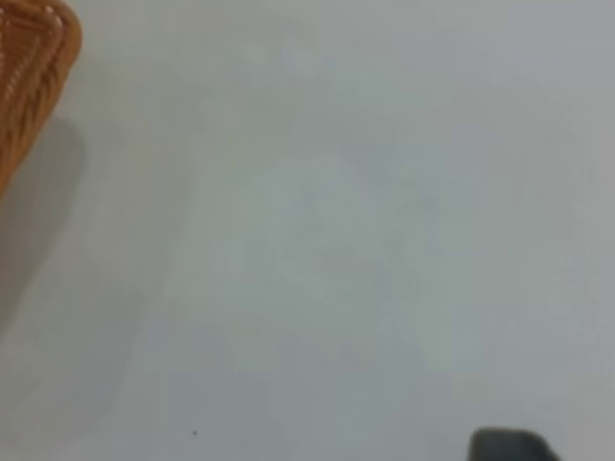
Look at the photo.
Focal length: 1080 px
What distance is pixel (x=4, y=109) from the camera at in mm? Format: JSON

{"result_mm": 558}

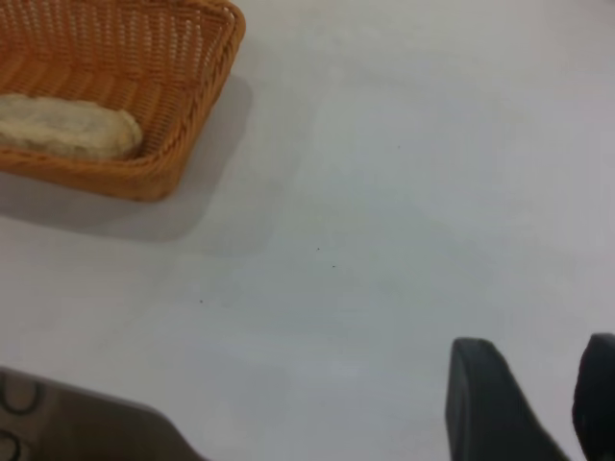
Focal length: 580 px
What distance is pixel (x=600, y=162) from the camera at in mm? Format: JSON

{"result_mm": 547}

